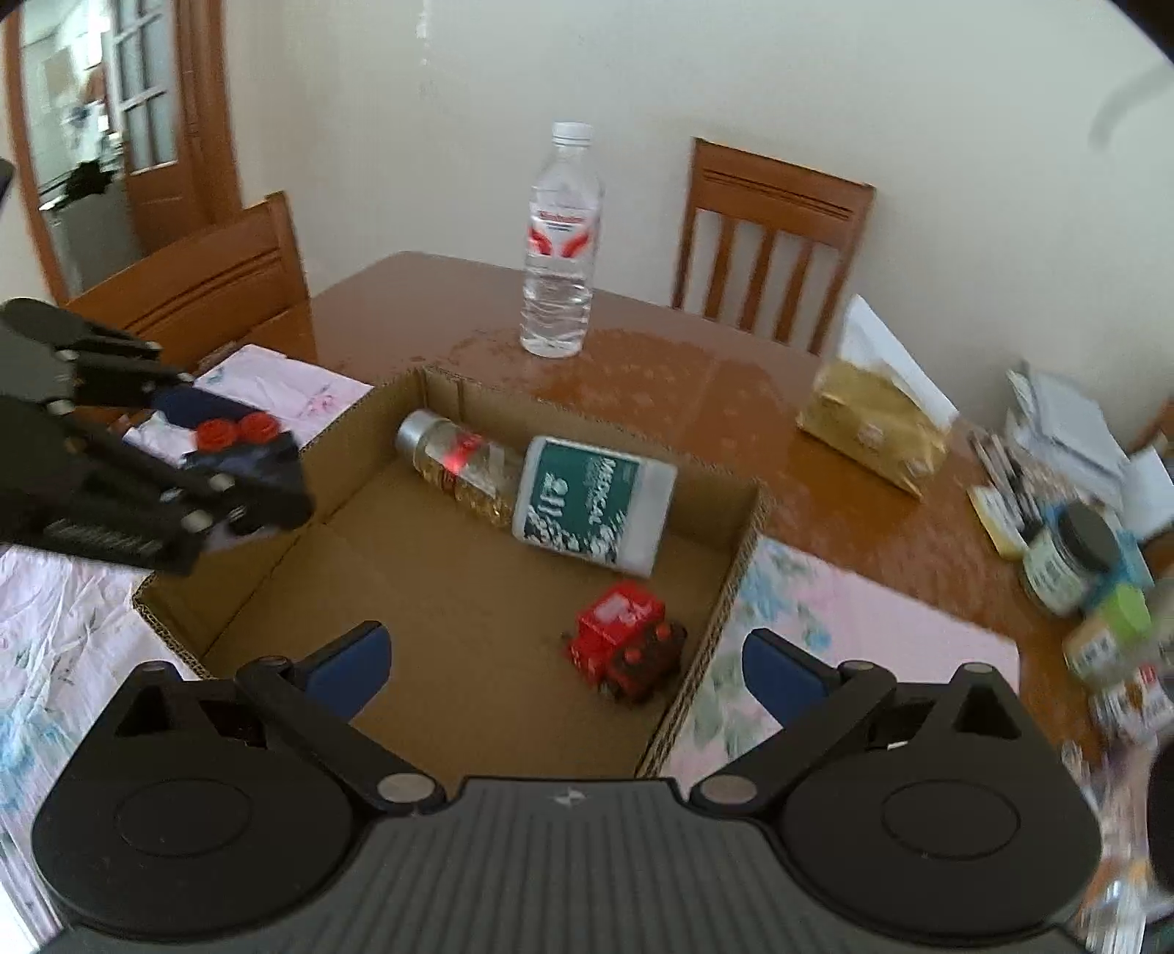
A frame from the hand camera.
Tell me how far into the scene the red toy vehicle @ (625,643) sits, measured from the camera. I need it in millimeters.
The camera is 252mm from the red toy vehicle @ (625,643).
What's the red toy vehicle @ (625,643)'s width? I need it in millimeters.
roughly 50mm
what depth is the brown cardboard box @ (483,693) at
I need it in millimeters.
Maybe 259mm.
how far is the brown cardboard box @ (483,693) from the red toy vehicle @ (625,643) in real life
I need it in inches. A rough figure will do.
Around 3in.
